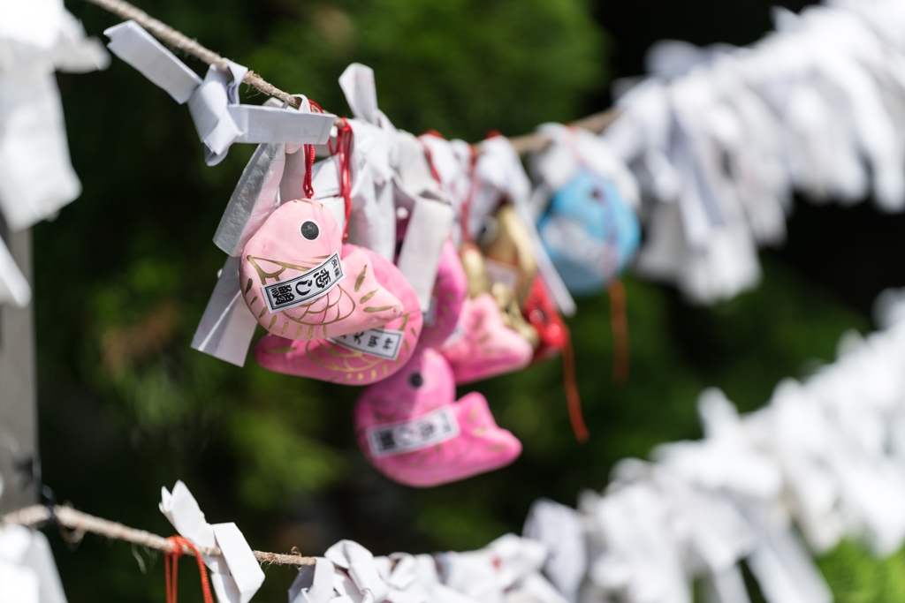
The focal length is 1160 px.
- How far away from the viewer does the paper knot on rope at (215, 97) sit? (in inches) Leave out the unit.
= 13.1
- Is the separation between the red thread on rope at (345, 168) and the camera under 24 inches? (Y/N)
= Y
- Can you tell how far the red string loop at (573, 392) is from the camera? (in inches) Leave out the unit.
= 20.4
